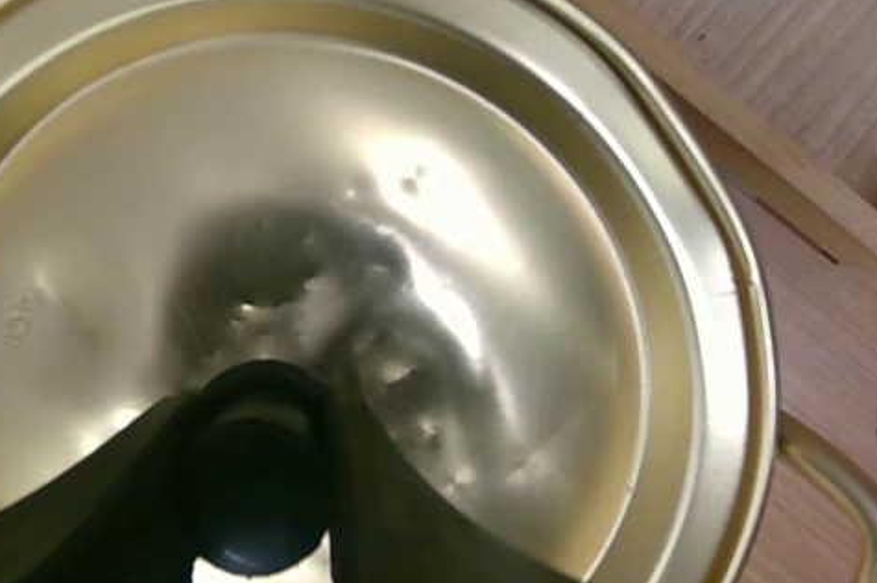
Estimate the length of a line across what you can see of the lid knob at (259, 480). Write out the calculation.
Real size ≈ 3.6 cm
Edges: (259, 362), (259, 574)
Apparent size = 574 - 362 = 212 px
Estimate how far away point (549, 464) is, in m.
0.13
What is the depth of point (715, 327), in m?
0.12
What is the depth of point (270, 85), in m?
0.12
